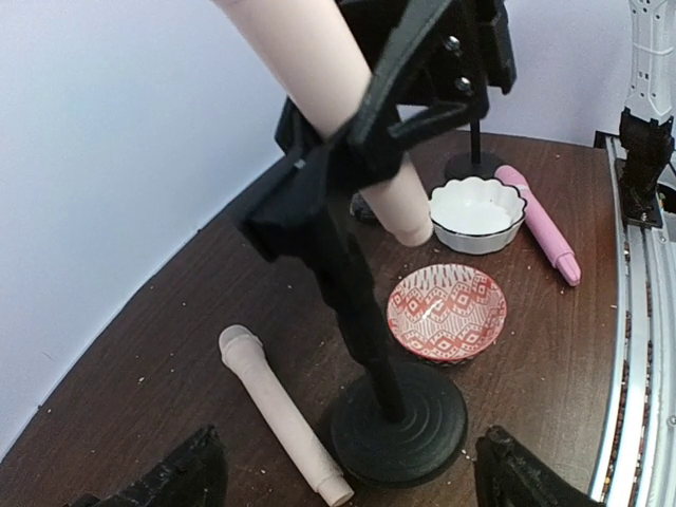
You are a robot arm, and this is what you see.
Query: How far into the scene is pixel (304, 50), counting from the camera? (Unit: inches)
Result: Roughly 4.0 inches from the viewpoint.
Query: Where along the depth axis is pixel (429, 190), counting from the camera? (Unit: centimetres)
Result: Estimated at 57.7 centimetres.
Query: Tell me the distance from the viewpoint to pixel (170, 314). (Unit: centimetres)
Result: The depth is 50.5 centimetres.
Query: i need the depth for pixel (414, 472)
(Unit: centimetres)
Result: Estimated at 23.3 centimetres.
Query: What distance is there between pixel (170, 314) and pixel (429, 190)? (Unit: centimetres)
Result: The distance is about 46.4 centimetres.
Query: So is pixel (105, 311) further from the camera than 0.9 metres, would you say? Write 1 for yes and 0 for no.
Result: 0
